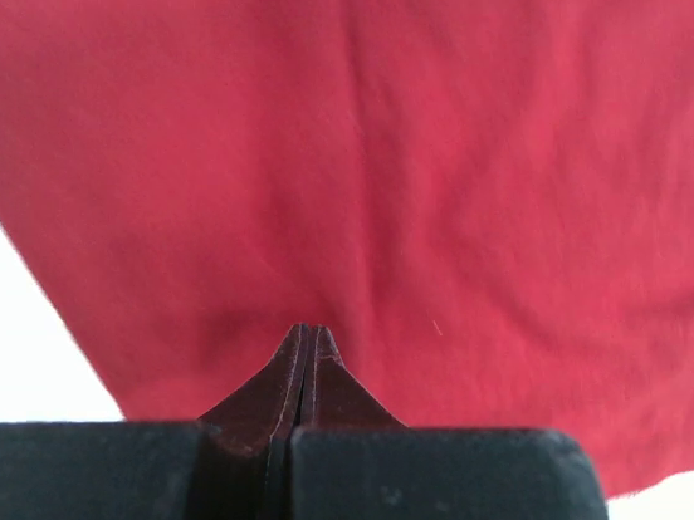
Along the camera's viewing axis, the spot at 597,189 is 0.180 m out.
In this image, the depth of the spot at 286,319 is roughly 0.166 m.
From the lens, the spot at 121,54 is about 0.129 m away.
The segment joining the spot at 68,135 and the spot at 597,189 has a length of 0.173 m.
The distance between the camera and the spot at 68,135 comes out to 0.131 m.
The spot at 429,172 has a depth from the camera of 0.162 m.
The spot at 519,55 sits 0.156 m from the camera.
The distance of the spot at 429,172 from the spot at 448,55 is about 0.035 m.
